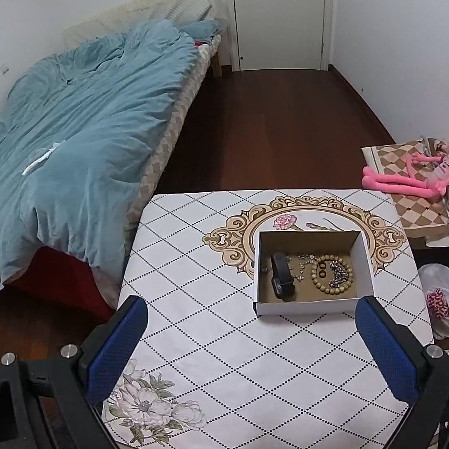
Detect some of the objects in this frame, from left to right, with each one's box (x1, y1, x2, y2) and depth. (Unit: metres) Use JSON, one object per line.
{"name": "pillow", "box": [180, 19, 224, 44], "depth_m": 1.383}
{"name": "white cardboard box", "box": [253, 230, 374, 316], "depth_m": 0.401}
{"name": "black wristband", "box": [271, 252, 295, 301], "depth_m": 0.378}
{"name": "beaded bracelet", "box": [312, 255, 354, 295], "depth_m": 0.413}

